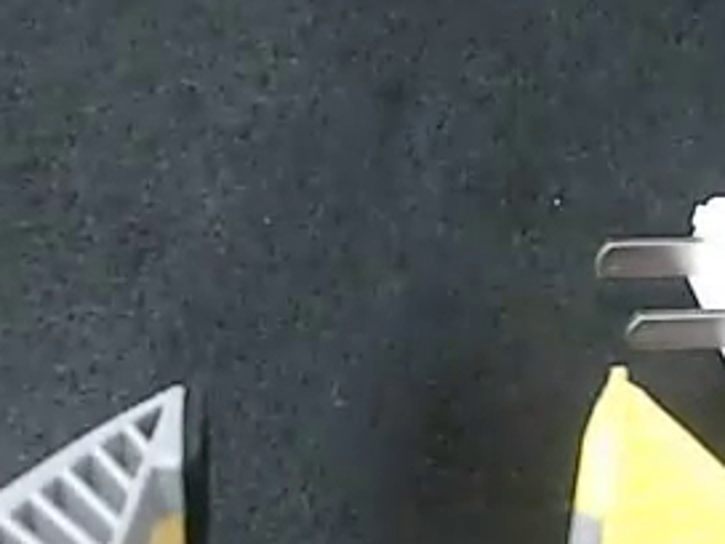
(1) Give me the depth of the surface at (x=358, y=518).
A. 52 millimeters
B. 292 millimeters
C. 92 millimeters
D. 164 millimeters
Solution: D
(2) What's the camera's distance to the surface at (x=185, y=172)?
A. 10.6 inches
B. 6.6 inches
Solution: B
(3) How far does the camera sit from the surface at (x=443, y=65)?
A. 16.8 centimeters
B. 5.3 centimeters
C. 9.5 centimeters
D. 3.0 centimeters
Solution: A
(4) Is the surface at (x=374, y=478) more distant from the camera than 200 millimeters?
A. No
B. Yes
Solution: A
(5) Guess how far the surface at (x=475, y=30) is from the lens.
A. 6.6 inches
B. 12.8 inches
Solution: A
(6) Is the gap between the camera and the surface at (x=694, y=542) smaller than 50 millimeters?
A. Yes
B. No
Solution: B
